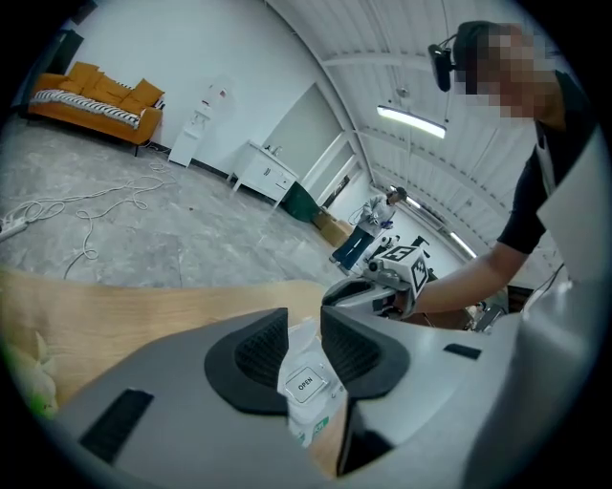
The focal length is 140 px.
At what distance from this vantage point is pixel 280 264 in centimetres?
133.0

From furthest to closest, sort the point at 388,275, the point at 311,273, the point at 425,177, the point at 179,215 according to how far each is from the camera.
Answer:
the point at 425,177 → the point at 311,273 → the point at 179,215 → the point at 388,275

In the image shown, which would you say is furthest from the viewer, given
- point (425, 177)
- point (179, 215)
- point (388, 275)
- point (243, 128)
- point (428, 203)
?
point (428, 203)

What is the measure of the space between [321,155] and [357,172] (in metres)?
1.917

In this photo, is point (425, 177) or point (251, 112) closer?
point (251, 112)

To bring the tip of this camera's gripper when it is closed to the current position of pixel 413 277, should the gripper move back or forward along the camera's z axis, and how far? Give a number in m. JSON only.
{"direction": "forward", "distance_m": 0.078}

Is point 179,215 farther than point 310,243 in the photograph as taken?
No

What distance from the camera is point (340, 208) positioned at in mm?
4830

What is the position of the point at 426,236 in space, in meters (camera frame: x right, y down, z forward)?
(3.833, -0.124, 3.708)

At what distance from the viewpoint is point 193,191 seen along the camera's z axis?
124.5 cm

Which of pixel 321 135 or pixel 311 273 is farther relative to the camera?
pixel 321 135

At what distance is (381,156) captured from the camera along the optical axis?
358.5 centimetres

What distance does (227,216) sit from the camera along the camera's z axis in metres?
1.352

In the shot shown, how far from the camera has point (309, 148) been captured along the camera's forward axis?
117.55 inches

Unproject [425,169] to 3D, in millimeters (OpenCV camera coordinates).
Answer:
(2836, -1669, 2594)

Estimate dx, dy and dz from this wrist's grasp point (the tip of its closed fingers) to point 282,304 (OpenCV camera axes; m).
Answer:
(-0.054, 0.083, 0.179)

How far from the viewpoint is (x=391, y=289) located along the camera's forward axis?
193 millimetres

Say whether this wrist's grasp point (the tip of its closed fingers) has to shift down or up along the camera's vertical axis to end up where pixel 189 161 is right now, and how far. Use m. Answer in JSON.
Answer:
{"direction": "up", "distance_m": 1.123}

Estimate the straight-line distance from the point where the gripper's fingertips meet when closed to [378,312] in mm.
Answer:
134

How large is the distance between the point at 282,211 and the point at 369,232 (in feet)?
5.918

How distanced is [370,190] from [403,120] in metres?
3.030

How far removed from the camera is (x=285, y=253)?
157.8cm

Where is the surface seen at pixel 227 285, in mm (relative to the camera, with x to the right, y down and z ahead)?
(-445, 259, 754)

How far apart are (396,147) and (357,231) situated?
222.5 cm

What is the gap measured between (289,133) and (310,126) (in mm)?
543

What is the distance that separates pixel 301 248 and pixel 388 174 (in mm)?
4017

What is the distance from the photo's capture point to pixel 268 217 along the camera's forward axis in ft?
6.976
